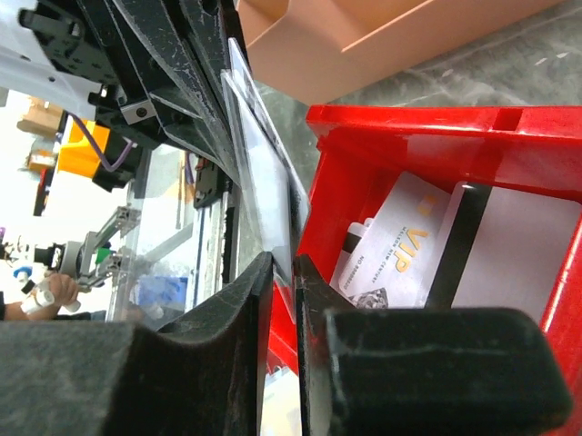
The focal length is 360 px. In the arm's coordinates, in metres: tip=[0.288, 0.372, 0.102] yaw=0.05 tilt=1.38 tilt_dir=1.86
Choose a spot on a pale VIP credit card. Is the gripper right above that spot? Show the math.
Pale VIP credit card: at (388, 261)
Where the gripper would land: (404, 280)
Offset right in the image ≈ -0.009 m
Offset up in the image ≈ 0.012 m
Image right, in the arm's axes = (cos(yaw), sin(yaw)) = (cos(0.05), sin(0.05)) = (0.999, 0.050)
Image up, in the arm's axes = (-sin(yaw), cos(yaw)) = (-0.050, 0.999)
Move = offset right * image right + offset up * image up = -0.009 * (0.999, 0.050) + 0.012 * (-0.050, 0.999) = (-0.010, 0.012) m
New position = tip + move = (0.288, 0.372) + (-0.010, 0.012) = (0.278, 0.384) m
Distance to move = sqrt((-0.010)^2 + 0.012^2) = 0.016 m
Lined up (within 0.02 m)? 0.016 < 0.02, so yes
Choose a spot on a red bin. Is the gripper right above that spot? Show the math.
Red bin: at (524, 149)
Where the gripper would land: (404, 280)
Offset right in the image ≈ 0.086 m
Offset up in the image ≈ 0.018 m
Image right, in the arm's axes = (cos(yaw), sin(yaw)) = (cos(0.05), sin(0.05)) = (0.999, 0.050)
Image up, in the arm's axes = (-sin(yaw), cos(yaw)) = (-0.050, 0.999)
Move = offset right * image right + offset up * image up = 0.086 * (0.999, 0.050) + 0.018 * (-0.050, 0.999) = (0.085, 0.022) m
New position = tip + move = (0.288, 0.372) + (0.085, 0.022) = (0.373, 0.394) m
Distance to move = sqrt(0.085^2 + 0.022^2) = 0.088 m
Lined up (within 0.02 m)? 0.088 >= 0.02, so no
